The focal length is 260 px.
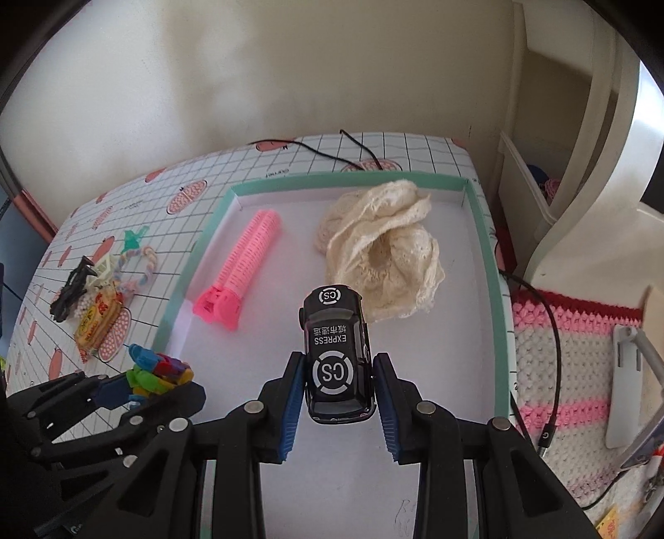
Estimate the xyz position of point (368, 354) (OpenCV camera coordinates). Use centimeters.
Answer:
(1.2, 2.7, 10.3)

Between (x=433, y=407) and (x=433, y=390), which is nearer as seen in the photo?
(x=433, y=407)

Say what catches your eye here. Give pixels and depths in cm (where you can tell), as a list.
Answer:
- black toy car (336,352): 9.6 cm
- crocheted mat (573,352)

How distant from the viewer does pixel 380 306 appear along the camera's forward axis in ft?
0.45

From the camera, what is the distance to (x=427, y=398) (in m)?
0.12

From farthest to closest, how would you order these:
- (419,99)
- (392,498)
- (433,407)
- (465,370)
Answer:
(419,99) → (465,370) → (392,498) → (433,407)

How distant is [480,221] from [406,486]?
176 mm

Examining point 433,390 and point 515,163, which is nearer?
point 433,390

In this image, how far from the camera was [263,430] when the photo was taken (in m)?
0.07

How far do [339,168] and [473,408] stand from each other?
24.1cm

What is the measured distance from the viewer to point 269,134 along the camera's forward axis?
34.4 centimetres

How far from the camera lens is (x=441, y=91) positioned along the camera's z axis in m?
0.25

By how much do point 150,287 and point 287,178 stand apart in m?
0.17

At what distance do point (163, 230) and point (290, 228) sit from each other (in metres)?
0.17

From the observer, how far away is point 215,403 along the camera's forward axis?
13.6 cm

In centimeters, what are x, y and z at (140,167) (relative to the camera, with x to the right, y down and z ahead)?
(-40.3, -25.0, 35.8)

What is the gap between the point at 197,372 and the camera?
5.83 inches

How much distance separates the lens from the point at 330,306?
105mm
